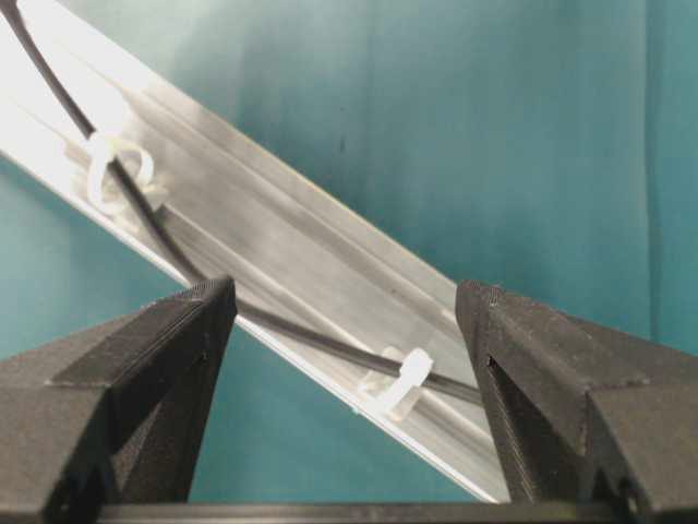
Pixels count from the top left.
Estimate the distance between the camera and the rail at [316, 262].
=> By my estimate, the rail at [316, 262] is 269mm from the camera.
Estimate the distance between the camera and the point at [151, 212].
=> By my estimate, the point at [151, 212] is 263mm from the camera.
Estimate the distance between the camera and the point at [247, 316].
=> By my estimate, the point at [247, 316] is 263mm from the camera.
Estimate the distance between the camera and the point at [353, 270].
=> By my estimate, the point at [353, 270] is 269mm from the camera.
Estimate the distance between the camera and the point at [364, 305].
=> By my estimate, the point at [364, 305] is 267mm from the camera.
